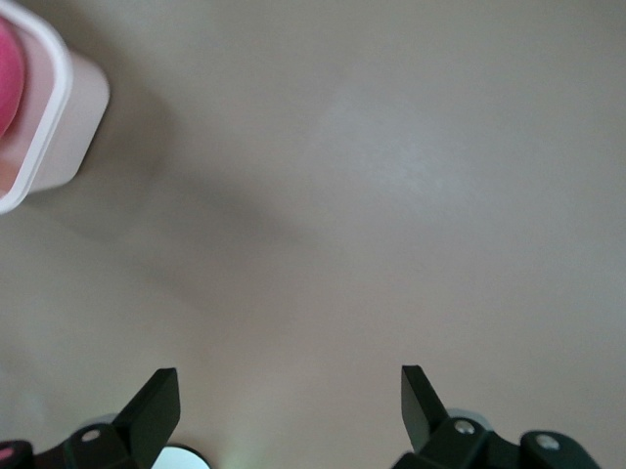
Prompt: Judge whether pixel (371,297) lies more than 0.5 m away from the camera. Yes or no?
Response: yes

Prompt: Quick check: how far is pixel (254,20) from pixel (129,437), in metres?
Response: ~0.548 m

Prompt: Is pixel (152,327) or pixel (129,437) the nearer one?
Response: pixel (129,437)

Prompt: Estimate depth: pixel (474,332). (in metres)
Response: ~0.614 m

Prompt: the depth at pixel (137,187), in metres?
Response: ~0.578 m

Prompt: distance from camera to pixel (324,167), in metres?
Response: ~0.564 m

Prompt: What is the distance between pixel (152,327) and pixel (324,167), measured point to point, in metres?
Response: ~0.388 m

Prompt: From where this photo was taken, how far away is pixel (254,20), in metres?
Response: ~0.523 m

